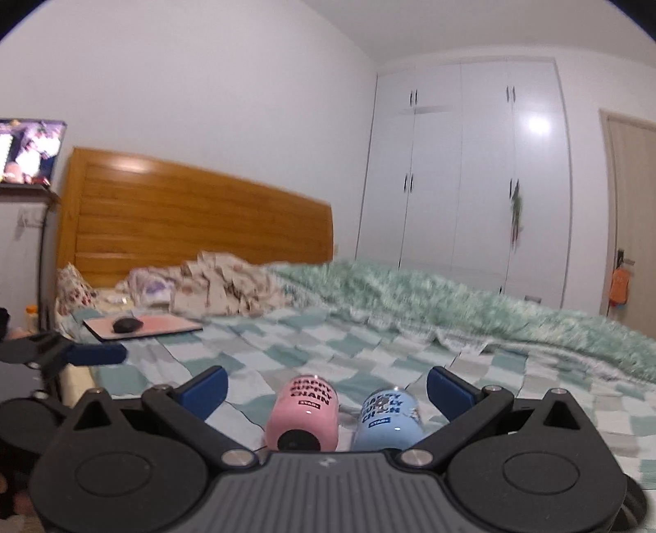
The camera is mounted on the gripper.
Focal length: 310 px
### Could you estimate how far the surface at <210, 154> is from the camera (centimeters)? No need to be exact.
about 147 centimeters

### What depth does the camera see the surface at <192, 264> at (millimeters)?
about 996 millimeters

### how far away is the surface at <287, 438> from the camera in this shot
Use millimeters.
about 297 millimeters

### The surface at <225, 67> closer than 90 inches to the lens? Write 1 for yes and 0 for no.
1

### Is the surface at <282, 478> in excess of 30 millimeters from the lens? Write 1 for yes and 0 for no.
1

